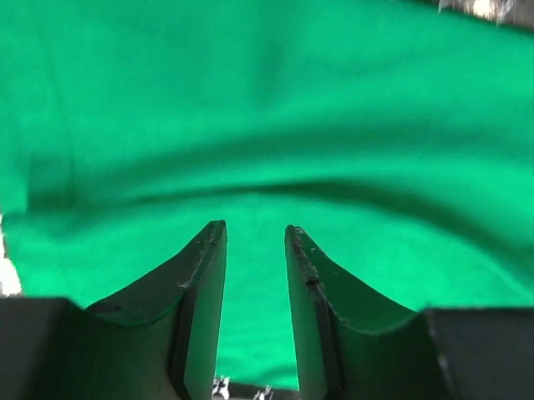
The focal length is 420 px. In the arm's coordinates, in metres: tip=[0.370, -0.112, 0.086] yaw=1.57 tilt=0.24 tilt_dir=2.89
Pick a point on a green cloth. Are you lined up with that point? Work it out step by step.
Green cloth: pixel (175, 83)
Where the gripper would land: (249, 143)
Error right in the image ≈ -0.032 m
Error up in the image ≈ 0.028 m
Image right, in the arm's axes = (cos(yaw), sin(yaw)) = (cos(1.57), sin(1.57)) = (0.001, 1.000)
Image up, in the arm's axes = (-sin(yaw), cos(yaw)) = (-1.000, 0.001)
Move = error right × image right + error up × image up = -0.032 × (0.001, 1.000) + 0.028 × (-1.000, 0.001) = (-0.028, -0.032) m
Goal = tip + move = (0.370, -0.112) + (-0.028, -0.032) = (0.342, -0.144) m
Length of the move = √((-0.028)² + (-0.032)²) = 0.043 m
Lined up (within 0.02 m)? 0.043 ≥ 0.02, so no
